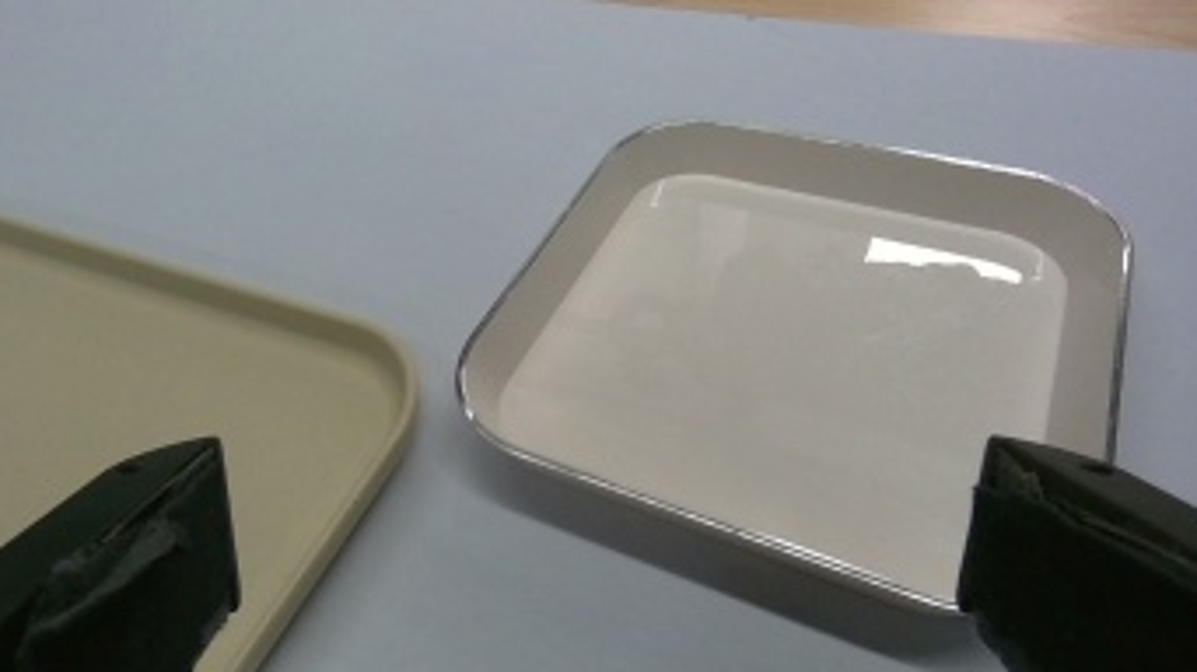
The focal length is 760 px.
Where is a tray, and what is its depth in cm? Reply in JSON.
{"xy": [796, 309], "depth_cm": 22.7}
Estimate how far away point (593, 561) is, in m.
0.18
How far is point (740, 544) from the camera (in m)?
0.17
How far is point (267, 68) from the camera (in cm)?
36.8
